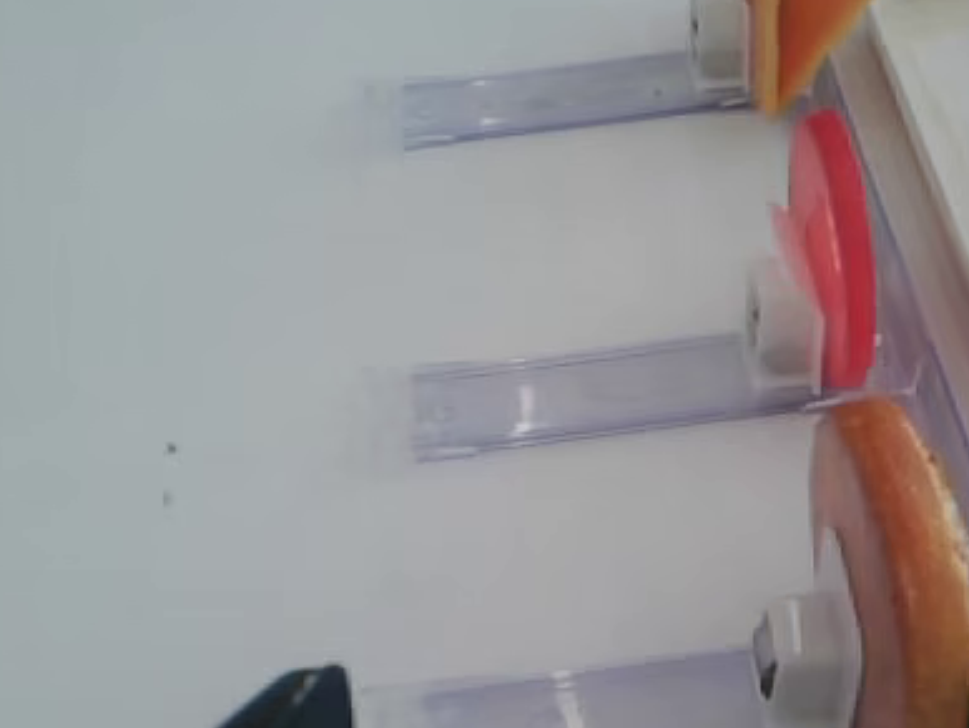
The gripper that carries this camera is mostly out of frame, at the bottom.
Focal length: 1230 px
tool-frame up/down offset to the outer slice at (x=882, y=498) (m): 0.04 down
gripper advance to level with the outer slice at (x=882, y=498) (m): 0.13
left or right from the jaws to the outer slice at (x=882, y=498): right
